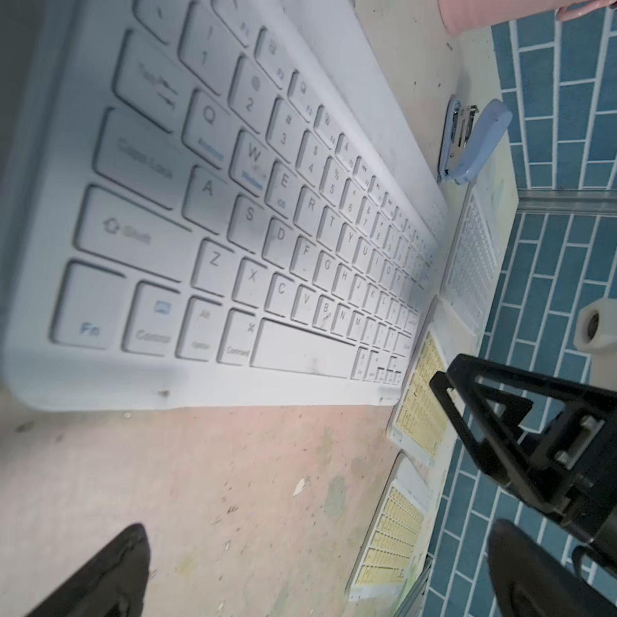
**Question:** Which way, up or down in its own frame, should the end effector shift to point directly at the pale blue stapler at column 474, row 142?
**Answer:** up

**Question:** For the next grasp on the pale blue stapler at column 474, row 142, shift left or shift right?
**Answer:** right

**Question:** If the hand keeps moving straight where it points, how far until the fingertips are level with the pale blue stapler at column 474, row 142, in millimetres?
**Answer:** 245 mm

